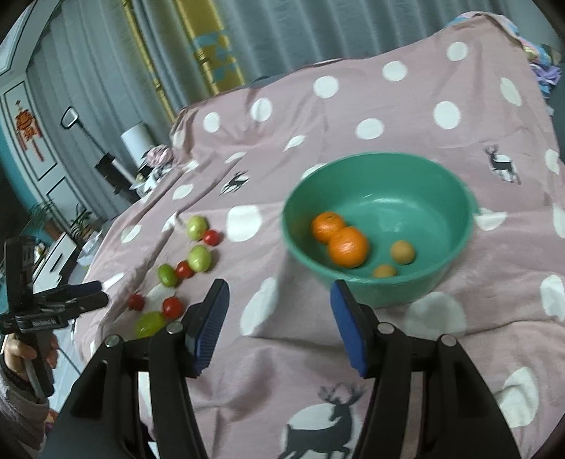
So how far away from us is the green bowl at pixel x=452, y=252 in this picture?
134 mm
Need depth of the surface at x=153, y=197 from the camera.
606 mm
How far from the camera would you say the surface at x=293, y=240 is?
234 mm
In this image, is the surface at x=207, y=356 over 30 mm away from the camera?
Yes
